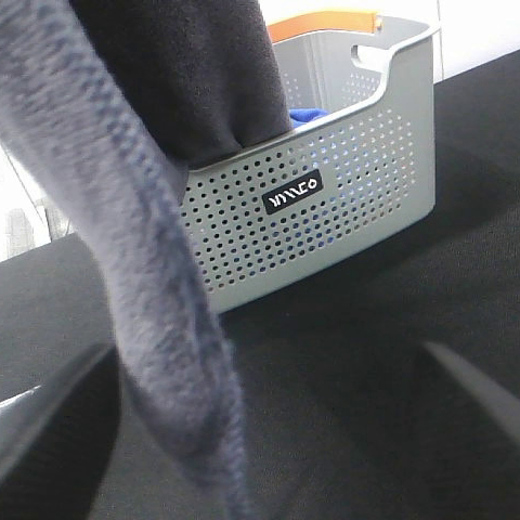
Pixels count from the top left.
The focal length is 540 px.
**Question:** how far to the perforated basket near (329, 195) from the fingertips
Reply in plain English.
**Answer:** Something like 37.7 cm.

